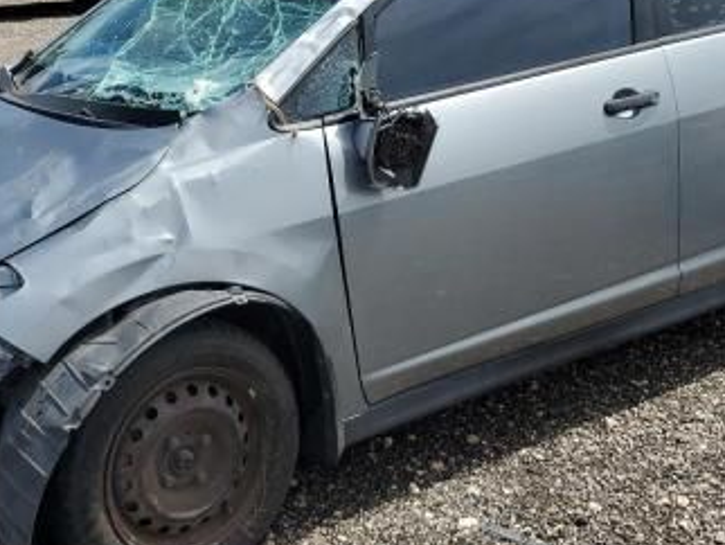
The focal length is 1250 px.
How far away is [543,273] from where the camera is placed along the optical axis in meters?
3.68

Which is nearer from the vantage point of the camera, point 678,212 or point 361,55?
point 361,55

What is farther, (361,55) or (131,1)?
(131,1)

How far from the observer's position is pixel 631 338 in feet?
13.3

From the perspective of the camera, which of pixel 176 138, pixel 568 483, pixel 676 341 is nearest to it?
pixel 176 138

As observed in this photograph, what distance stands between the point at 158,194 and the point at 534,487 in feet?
4.76

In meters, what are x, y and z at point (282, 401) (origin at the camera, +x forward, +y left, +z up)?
(3.22, 0.21, -0.33)

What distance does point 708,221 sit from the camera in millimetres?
4094

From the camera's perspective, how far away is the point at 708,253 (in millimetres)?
4142

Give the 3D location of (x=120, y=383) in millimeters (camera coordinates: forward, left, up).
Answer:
(2882, 560, -257)

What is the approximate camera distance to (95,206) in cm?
296

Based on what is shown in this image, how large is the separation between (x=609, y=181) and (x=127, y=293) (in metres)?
1.58

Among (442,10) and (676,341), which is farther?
(676,341)

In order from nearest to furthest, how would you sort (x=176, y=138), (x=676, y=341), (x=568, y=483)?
(x=176, y=138), (x=568, y=483), (x=676, y=341)

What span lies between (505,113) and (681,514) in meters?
1.23

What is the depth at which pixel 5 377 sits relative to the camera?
2.79m

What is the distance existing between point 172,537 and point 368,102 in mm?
1224

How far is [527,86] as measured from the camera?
362cm

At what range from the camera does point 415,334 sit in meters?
3.43

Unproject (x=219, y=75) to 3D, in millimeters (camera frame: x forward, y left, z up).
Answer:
(3394, 393, 541)

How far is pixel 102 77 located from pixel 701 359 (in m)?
2.36

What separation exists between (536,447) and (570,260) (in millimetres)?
614

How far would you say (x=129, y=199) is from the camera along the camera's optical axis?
9.78ft
